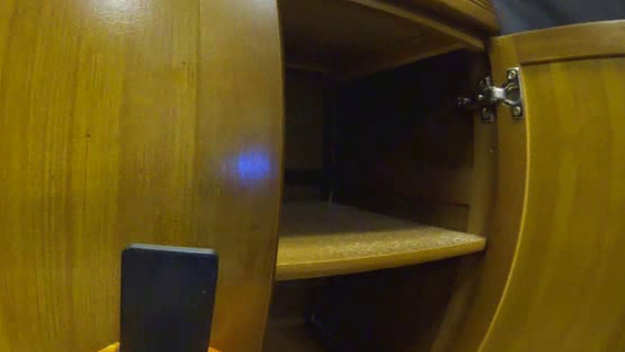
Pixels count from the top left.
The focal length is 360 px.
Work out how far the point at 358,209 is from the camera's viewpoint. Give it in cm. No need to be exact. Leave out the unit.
51
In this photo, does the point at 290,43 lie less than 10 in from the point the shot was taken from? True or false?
false
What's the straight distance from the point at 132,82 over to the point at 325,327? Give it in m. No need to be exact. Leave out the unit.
0.60
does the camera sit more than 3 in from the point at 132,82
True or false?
true
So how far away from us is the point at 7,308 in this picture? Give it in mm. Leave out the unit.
117
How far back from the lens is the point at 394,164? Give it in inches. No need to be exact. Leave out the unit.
18
